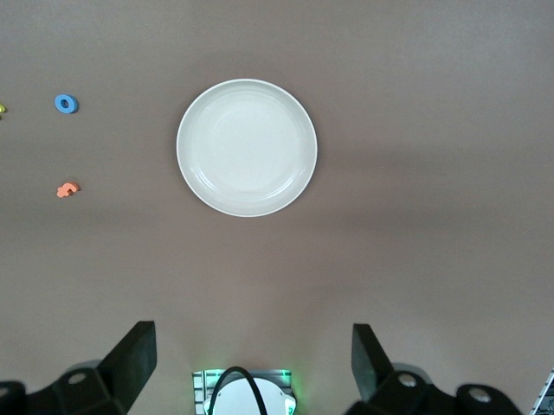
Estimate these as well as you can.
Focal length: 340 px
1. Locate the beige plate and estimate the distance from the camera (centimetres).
[247, 147], 49.1 cm
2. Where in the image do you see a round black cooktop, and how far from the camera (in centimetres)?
This image doesn't seem to have a round black cooktop in it.
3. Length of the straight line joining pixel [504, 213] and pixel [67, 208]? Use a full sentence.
Going straight from pixel [504, 213] to pixel [67, 208] covers 71.0 cm.
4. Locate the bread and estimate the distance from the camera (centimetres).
The camera can't see the bread from here.
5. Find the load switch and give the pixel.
I can't see the load switch here.
